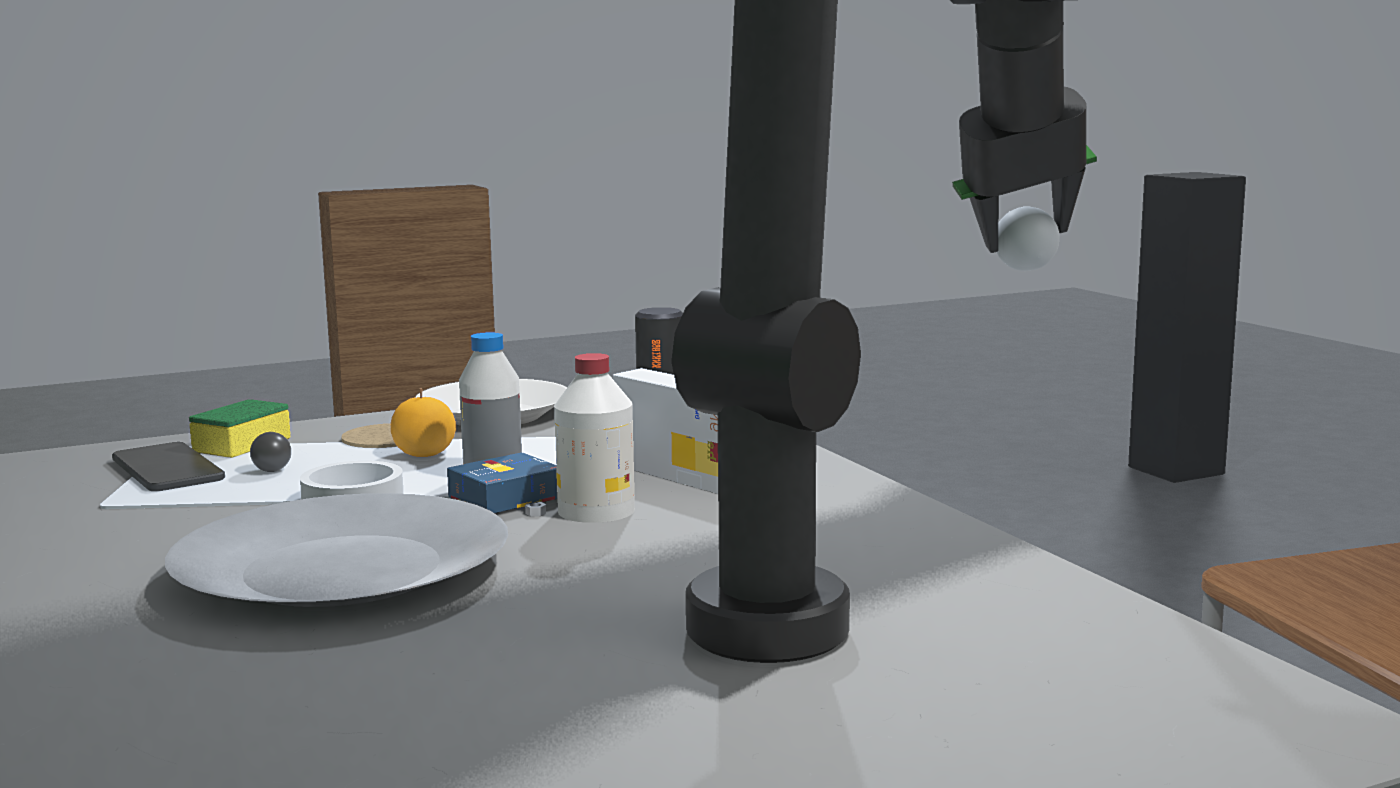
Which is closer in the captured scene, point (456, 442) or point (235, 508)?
point (235, 508)

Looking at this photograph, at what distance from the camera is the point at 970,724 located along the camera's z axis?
878 mm

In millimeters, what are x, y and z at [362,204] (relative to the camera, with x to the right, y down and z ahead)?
(-954, -536, 4098)

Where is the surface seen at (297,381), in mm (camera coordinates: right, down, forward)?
(-1521, -47, 5478)

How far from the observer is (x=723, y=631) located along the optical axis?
3.192ft

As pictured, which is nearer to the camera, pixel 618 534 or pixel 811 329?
pixel 811 329

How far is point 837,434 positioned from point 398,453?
10.477 ft

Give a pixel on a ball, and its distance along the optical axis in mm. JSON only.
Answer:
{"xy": [270, 451], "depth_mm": 1414}

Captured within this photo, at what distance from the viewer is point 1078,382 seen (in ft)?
17.35

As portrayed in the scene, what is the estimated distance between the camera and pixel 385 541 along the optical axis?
47.94 inches

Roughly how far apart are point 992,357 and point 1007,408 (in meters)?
0.87

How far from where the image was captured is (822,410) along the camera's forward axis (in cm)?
95.5

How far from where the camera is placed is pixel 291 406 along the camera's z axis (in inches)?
199.88

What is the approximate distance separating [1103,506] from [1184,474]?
1.173 ft

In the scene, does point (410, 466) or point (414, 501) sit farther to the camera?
point (410, 466)

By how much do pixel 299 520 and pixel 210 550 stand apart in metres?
0.09

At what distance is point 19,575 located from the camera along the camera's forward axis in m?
1.16

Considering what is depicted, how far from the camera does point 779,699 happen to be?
0.92m
